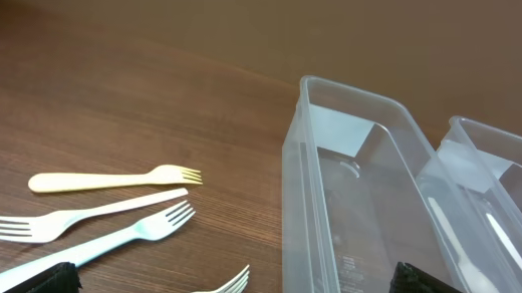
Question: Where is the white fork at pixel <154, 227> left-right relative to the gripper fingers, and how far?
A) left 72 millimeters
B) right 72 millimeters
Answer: A)

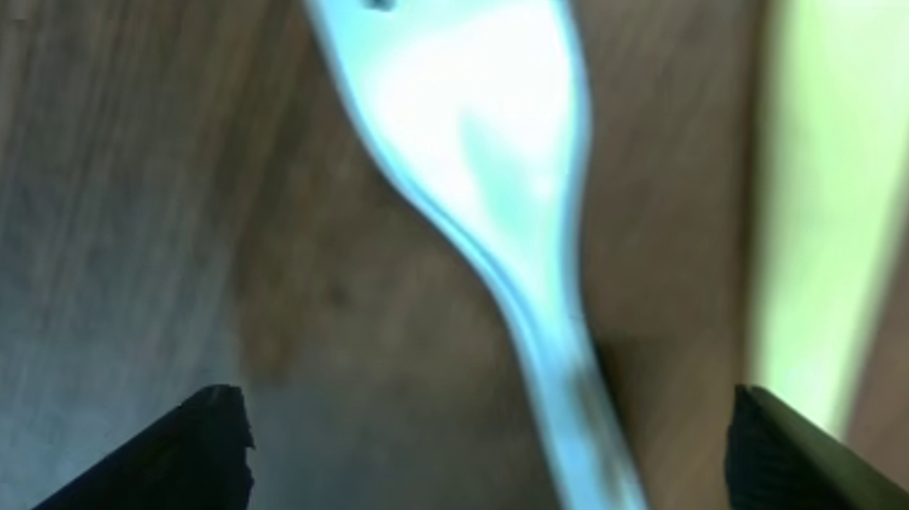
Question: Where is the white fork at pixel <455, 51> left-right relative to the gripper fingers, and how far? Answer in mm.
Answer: left 3 millimeters

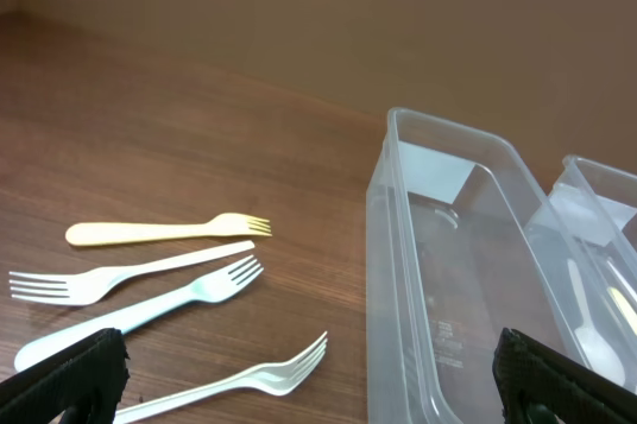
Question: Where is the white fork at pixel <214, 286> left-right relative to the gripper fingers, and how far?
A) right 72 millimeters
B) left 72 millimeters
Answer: B)

